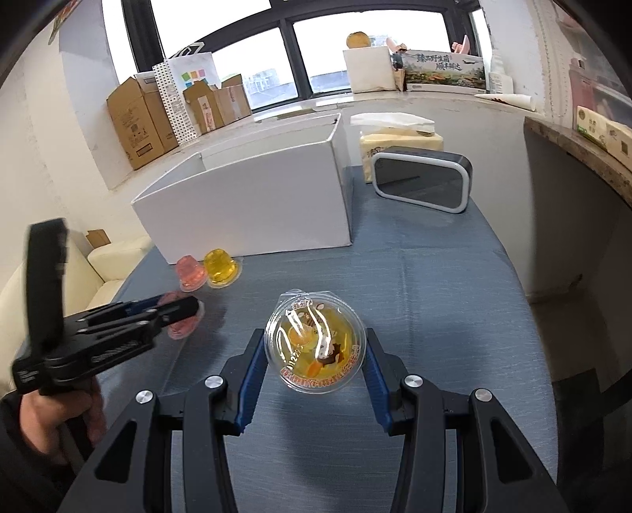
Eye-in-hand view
the spot at pixel (163, 222) z distance from camera:
0.275 meters
d_depth(the spot at pixel (260, 203), the spot at pixel (189, 368)):
0.048 meters
closer to viewer the spot at pixel (375, 205) vs the spot at pixel (244, 120):
the spot at pixel (375, 205)
